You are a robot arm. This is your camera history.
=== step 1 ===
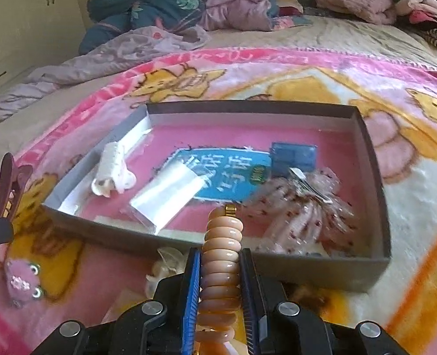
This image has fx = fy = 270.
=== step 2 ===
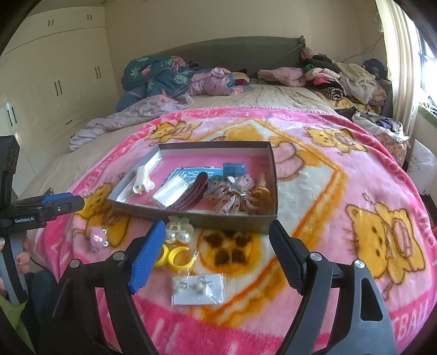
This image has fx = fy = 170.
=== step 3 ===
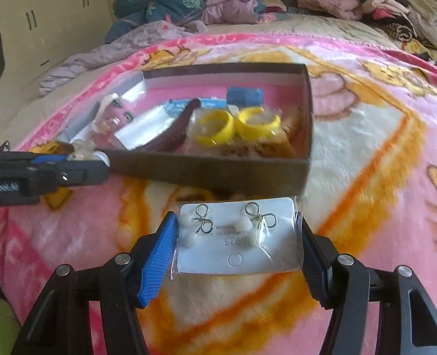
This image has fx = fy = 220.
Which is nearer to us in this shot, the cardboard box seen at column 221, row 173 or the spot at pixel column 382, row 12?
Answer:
The cardboard box seen at column 221, row 173.
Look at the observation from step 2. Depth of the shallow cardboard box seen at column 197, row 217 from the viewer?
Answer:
229 millimeters.
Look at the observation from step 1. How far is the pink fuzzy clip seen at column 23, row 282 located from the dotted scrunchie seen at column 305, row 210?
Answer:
243 millimeters.
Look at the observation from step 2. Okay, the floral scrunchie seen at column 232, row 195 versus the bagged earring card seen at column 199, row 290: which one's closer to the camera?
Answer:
The bagged earring card.
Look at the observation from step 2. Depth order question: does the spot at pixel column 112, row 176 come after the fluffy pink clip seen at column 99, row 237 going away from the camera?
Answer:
Yes.
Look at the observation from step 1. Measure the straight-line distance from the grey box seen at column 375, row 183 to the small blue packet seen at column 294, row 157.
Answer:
79 millimeters.
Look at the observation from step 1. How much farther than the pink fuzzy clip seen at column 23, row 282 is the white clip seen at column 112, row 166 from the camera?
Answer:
81 millimeters.
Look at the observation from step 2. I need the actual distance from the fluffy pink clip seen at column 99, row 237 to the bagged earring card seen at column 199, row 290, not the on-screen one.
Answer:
189 millimeters.
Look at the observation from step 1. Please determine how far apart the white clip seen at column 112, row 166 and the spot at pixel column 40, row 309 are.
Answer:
159 millimeters.
